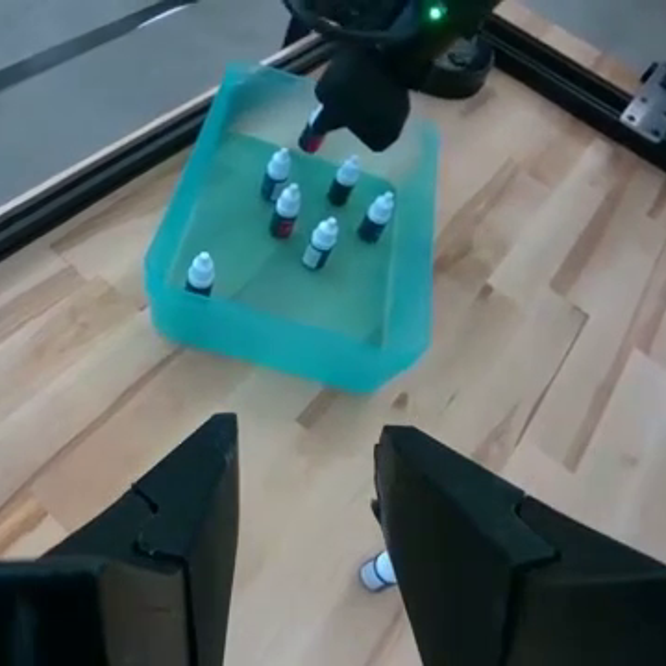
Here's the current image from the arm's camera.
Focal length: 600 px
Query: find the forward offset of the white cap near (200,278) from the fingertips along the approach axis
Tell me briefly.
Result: Still 0.281 metres.
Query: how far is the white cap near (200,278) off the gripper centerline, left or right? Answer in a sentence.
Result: It's 0.050 metres left.
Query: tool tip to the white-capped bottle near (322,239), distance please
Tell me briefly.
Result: Around 0.317 metres, I'd say.
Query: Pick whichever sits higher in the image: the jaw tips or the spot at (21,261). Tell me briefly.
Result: The spot at (21,261) is higher in the image.
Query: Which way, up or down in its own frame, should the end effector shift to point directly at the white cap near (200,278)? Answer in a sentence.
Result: Move the gripper down.
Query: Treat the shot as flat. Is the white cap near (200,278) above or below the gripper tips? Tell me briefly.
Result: In the shot, the white cap near (200,278) is above the gripper tips.
